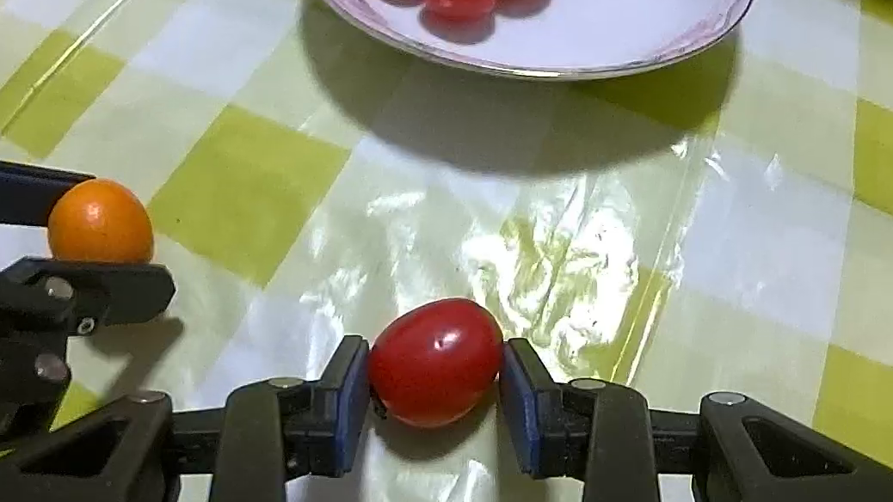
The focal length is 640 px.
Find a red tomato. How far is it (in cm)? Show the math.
Pixel: (436, 363)
Edges: (411, 310), (464, 417)
Span in the image = sqrt((464 - 411)^2 + (417 - 310)^2) = 119 px
Physical span: about 2.7 cm
Distance from the camera = focal length * physical span / span in the image = 640 * 2.7 / 119 = 14.5 cm
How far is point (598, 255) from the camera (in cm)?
19.2
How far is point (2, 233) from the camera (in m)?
0.20
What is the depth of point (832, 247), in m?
0.19
